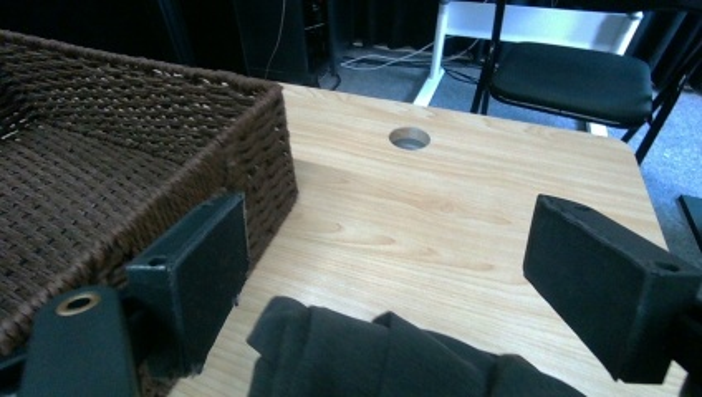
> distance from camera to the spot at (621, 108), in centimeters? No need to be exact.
82
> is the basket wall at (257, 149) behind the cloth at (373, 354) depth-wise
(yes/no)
yes
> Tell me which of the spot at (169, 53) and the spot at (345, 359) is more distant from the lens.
spot at (169, 53)
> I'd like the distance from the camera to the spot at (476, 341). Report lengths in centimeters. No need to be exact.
25
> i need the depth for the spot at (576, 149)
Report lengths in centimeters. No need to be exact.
41
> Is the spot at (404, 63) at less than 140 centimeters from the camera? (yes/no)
no
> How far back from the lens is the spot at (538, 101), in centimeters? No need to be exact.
87
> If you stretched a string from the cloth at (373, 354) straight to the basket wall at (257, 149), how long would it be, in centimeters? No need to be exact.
16
